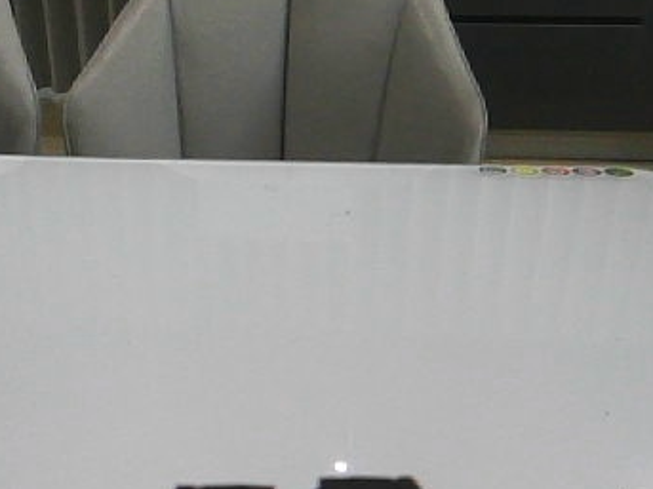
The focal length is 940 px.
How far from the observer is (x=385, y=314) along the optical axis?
0.599m

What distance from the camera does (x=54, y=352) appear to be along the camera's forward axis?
53.6cm

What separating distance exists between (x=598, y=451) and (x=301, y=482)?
0.489 ft

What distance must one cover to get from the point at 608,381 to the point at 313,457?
183 mm

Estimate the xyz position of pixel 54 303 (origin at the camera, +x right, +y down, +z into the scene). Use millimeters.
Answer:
(-176, 38, 597)

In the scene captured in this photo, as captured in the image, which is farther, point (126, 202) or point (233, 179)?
point (233, 179)

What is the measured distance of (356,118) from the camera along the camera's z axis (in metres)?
1.130

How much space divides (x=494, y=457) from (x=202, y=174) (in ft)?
1.567

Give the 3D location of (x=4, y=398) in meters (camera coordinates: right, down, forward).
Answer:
(-0.171, 0.082, 0.487)

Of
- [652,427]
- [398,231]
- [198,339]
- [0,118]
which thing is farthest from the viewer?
[0,118]

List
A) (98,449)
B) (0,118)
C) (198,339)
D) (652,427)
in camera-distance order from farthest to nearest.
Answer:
(0,118) → (198,339) → (652,427) → (98,449)

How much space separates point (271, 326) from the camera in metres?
0.577

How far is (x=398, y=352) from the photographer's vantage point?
1.810 ft

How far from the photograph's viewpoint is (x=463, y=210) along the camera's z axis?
0.785m

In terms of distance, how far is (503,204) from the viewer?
0.797 metres

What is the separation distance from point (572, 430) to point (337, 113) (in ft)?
2.329

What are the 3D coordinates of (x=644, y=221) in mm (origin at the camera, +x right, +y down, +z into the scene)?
(252, -17, 766)

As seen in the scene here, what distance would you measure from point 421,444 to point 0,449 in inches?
8.13

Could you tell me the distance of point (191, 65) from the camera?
44.52 inches

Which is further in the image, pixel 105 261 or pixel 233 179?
pixel 233 179

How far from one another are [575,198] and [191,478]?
0.496 m

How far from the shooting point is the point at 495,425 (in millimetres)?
484

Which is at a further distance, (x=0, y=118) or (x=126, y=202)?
(x=0, y=118)
